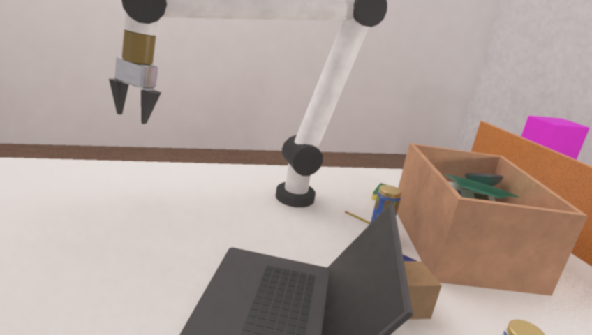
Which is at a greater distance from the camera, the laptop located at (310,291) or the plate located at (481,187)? the plate
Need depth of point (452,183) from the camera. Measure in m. 1.244 m
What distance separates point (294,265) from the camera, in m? 0.946 m
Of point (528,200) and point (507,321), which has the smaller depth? point (507,321)
